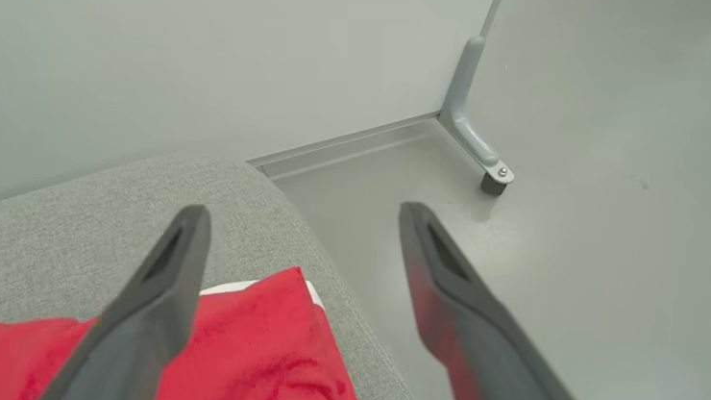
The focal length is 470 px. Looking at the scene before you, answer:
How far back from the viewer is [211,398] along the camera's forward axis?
0.25 m

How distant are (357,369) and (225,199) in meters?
0.17

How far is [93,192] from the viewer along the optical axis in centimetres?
36.4

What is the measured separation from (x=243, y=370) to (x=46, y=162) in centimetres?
50.2

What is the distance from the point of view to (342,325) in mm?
327

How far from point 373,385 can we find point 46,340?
0.19 meters

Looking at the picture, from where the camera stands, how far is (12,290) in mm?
287

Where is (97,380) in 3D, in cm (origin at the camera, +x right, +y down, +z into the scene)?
(-3.6, 2.5, 6.3)

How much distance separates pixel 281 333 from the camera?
11.34 inches

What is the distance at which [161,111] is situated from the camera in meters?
0.63

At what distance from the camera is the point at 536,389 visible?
71 millimetres

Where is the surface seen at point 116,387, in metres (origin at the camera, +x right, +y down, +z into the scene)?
(-0.034, 0.027, 0.064)

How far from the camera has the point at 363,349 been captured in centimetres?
31.9

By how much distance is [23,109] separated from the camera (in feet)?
1.72

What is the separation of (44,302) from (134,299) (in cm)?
27.2

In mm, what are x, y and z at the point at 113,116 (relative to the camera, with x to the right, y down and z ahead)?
(-325, -111, 600)

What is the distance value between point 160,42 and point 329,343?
0.45 metres

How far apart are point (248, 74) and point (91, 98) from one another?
0.698 ft
